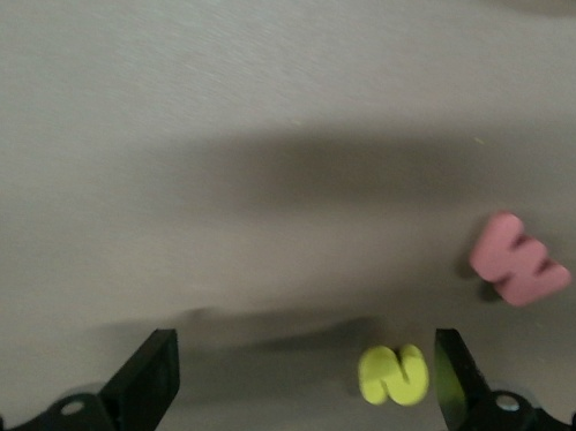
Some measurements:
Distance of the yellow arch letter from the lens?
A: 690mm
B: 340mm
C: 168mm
C
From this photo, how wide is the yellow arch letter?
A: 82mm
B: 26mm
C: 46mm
B
